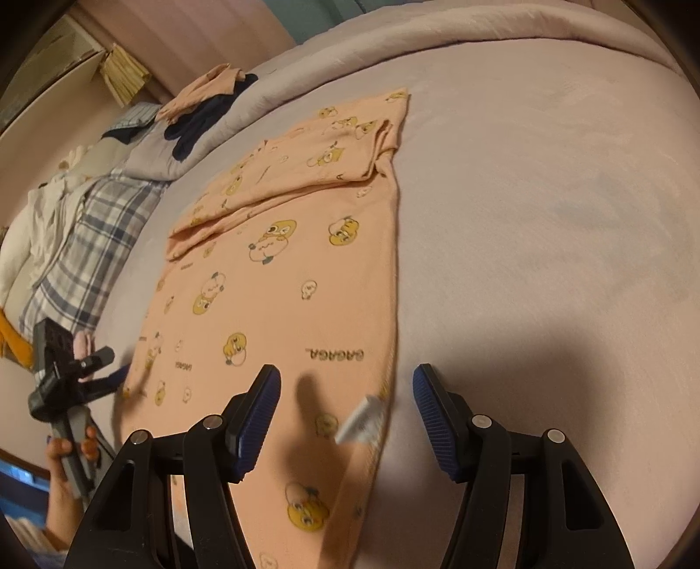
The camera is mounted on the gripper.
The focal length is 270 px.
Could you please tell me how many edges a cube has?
Twelve edges
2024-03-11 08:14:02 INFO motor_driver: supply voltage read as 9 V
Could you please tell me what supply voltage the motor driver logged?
The motor driver logged a supply voltage of 9 V.
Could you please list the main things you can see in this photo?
I can see a peach garment with a cartoon print on a bed, a plaid cloth, some other clothes, black gripper jaws, and a hand holding a black device.
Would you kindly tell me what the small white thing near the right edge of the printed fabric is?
It appears to be a fabric label attached to the garment.
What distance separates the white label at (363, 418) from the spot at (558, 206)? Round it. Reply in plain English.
distance from the white label at (363, 418) to the spot at (558, 206) is roughly 14cm
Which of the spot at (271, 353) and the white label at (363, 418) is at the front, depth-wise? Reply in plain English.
Of the spot at (271, 353) and the white label at (363, 418), the one in front from the camera's view is the white label at (363, 418).
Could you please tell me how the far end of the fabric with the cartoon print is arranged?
Folded over
